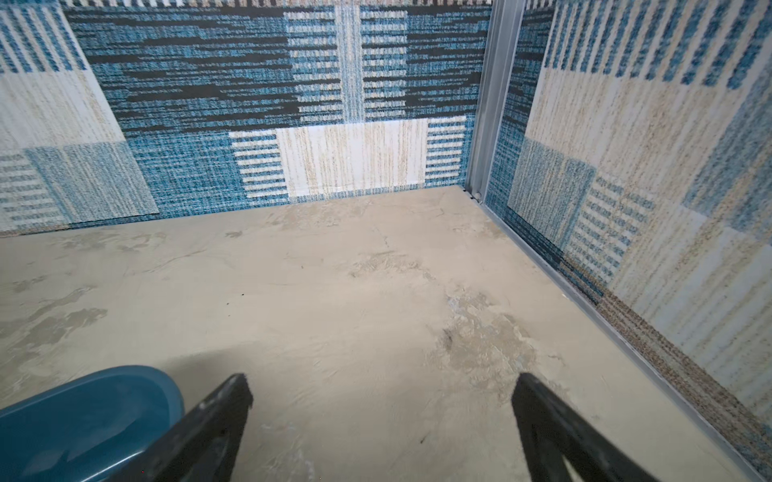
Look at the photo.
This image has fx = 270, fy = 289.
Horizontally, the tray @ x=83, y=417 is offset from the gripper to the left.
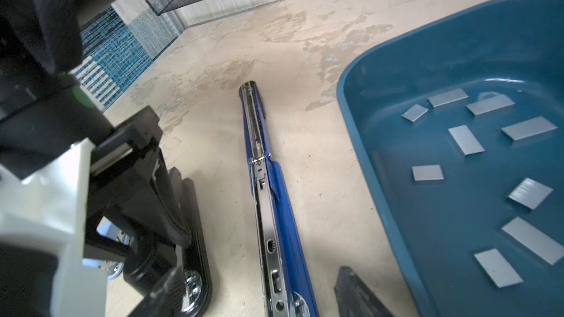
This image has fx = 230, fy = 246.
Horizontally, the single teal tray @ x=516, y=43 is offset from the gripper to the right.
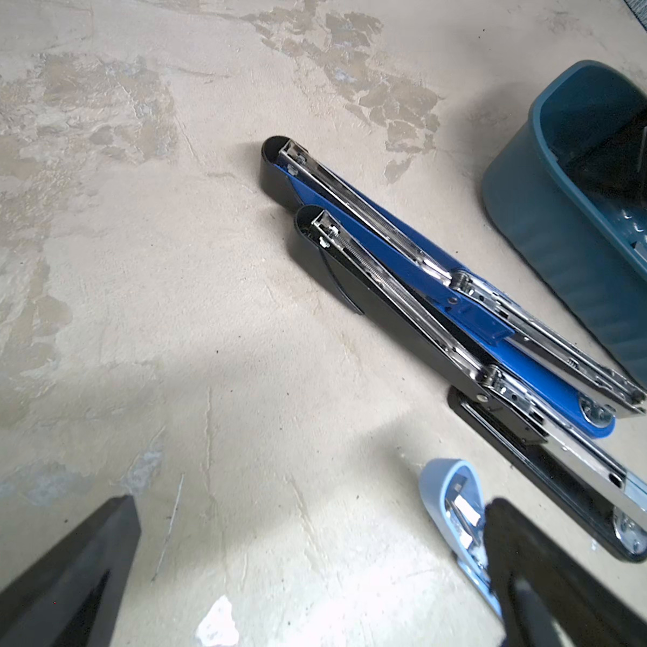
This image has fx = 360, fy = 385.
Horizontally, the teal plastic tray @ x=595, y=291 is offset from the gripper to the right.
